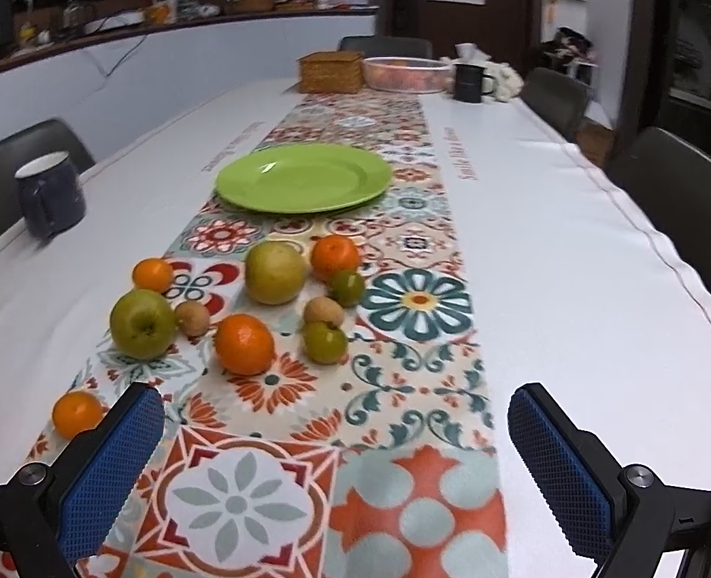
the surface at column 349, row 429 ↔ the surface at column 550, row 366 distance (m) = 0.151
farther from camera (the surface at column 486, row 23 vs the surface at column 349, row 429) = surface at column 486, row 23
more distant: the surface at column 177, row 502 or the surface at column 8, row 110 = surface at column 8, row 110
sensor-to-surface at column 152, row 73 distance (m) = 1.424
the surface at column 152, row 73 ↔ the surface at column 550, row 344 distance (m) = 1.762
